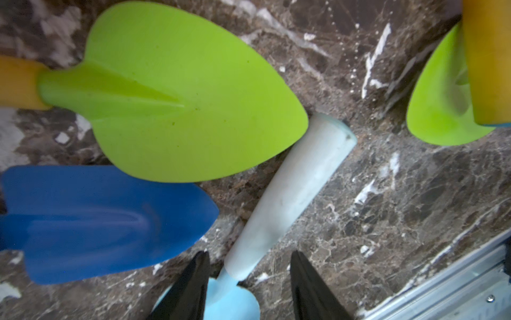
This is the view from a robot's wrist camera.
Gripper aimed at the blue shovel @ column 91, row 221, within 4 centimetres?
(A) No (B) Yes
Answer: A
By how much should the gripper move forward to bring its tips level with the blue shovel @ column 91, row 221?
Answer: 0.6 centimetres
